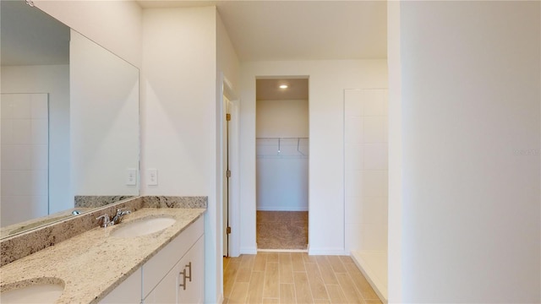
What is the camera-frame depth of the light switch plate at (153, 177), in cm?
168.1
